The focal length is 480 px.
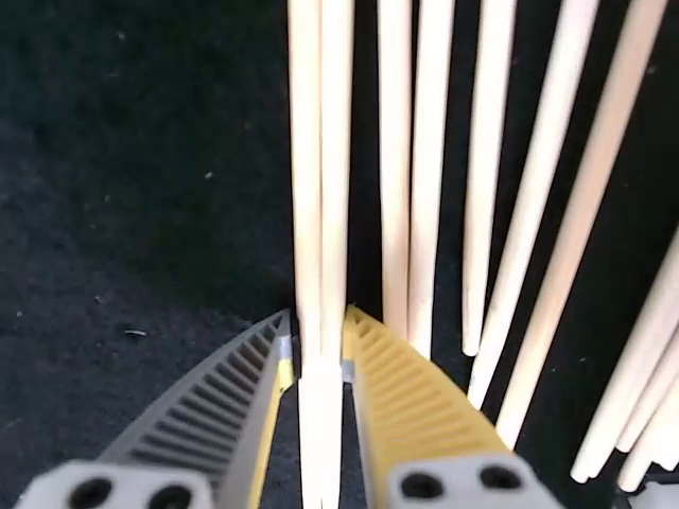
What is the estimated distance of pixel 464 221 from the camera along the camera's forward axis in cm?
10.7

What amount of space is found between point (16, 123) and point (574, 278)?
124mm

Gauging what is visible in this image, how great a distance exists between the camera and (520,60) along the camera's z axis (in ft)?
0.298

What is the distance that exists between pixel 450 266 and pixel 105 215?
0.076 meters

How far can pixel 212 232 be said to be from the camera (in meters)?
0.103

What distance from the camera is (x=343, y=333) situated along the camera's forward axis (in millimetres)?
113

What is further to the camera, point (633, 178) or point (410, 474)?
point (633, 178)

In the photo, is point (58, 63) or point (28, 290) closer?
point (58, 63)

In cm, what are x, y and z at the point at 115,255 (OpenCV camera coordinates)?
(-4.6, 0.1, 10.4)

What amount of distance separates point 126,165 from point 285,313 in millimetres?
46

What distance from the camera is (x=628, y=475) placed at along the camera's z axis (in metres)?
0.149

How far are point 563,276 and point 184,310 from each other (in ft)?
0.288

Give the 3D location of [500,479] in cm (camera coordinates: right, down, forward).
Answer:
(2.7, 3.6, 7.6)

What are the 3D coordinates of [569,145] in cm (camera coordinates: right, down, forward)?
(4.9, -2.1, 9.9)

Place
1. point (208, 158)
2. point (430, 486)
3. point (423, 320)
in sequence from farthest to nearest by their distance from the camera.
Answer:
1. point (423, 320)
2. point (208, 158)
3. point (430, 486)

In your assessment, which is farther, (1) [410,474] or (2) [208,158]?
(2) [208,158]

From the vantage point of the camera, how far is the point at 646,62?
0.297 feet

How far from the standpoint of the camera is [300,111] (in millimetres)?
92

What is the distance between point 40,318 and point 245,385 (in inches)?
2.04

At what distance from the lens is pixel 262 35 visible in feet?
0.282

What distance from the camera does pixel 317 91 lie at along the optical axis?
0.090m

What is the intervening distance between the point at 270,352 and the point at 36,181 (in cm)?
5.8

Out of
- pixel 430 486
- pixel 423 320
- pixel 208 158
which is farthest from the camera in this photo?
pixel 423 320
